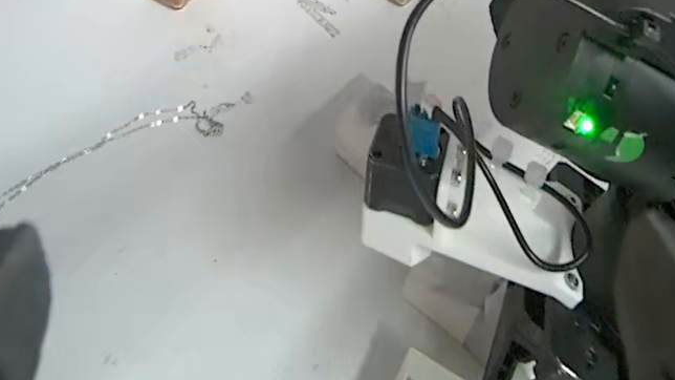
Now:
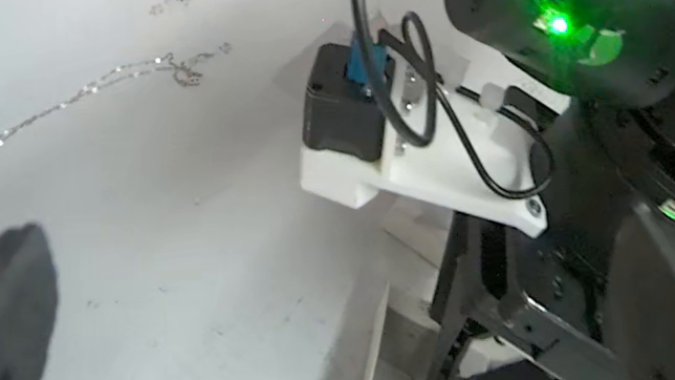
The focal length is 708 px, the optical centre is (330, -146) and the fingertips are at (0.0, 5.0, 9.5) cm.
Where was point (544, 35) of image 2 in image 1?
[574, 133]
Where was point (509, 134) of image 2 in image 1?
[552, 210]
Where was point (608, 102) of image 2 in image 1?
[638, 193]
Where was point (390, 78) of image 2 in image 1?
[444, 150]
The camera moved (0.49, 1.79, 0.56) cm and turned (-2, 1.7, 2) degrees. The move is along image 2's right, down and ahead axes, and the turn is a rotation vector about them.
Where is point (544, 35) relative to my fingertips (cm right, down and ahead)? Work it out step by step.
Match in image 1: (574, 133)
Lens distortion: small, but non-square pixels can throw off triangulation
Depth by eye ≈ 20.0 cm
Right of the camera ≈ 6.0 cm
Down from the camera ≈ 4.8 cm
From the fingertips = (right, down, depth) − fingertips = (6.0, 4.8, 20.0) − (0.0, 5.0, 9.5) = (6.0, -0.2, 10.5) cm
Between the fingers? no
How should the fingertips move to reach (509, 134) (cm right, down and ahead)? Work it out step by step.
Match in image 1: (552, 210)
Lens distortion: small, but non-square pixels can throw off triangulation
Depth by eye ≈ 26.5 cm
Right of the camera ≈ 6.7 cm
Down from the camera ≈ 9.8 cm
From the fingertips = (right, down, depth) − fingertips = (6.7, 9.8, 26.5) − (0.0, 5.0, 9.5) = (6.7, 4.8, 17.0) cm
Between the fingers? no
